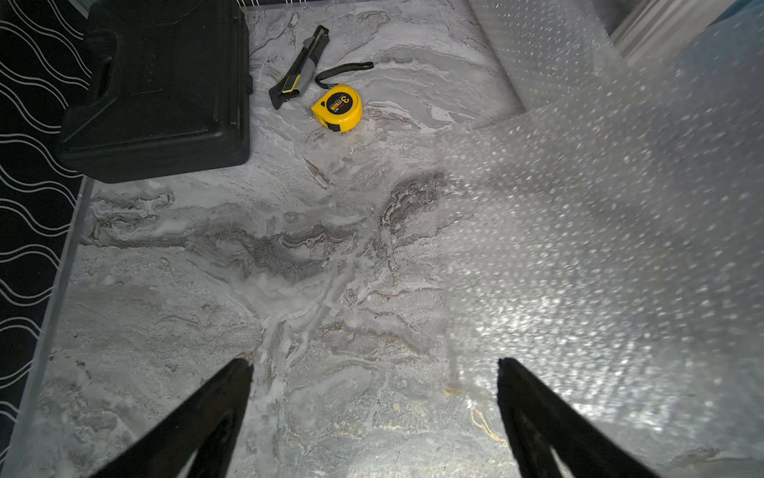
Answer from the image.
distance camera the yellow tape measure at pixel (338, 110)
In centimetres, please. 34.9
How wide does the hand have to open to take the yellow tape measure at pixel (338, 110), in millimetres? 60
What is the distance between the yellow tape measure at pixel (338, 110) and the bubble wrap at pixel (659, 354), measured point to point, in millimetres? 442
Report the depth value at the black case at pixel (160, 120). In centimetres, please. 30.6
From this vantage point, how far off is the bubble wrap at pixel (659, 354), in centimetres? 27.9
